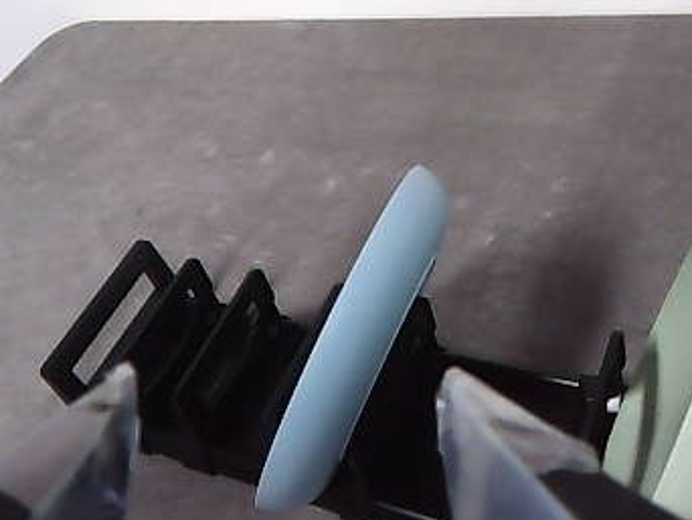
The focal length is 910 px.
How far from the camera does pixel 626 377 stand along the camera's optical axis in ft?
1.77

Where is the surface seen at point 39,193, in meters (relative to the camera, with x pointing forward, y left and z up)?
(0.848, 0.290, 0.063)

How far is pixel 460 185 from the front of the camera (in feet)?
2.25

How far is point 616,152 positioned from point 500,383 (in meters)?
0.21

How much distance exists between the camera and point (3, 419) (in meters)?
0.66

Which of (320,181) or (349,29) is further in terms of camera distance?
(349,29)

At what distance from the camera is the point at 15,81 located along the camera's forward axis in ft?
3.34

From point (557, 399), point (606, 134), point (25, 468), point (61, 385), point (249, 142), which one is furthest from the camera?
point (249, 142)

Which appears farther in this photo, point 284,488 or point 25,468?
point 284,488

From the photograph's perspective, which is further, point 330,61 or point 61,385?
point 330,61

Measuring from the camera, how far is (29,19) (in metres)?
1.11

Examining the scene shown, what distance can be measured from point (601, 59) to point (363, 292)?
430mm

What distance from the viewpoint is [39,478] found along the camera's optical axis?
9.5 cm

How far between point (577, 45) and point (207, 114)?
13.28 inches

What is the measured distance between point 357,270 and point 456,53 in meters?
0.46

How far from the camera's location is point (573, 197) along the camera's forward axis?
2.113ft

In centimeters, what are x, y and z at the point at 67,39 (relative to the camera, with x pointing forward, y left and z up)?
(105.2, 32.8, 26.1)

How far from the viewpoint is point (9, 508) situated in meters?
0.09

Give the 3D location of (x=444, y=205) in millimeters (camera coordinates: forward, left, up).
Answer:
(456, -49, 27)

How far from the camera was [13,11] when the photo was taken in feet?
3.65

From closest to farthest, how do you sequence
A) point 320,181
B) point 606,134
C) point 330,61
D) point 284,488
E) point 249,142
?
1. point 284,488
2. point 606,134
3. point 320,181
4. point 249,142
5. point 330,61

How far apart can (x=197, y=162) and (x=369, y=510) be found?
0.40m

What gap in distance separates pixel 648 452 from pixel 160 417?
298 millimetres
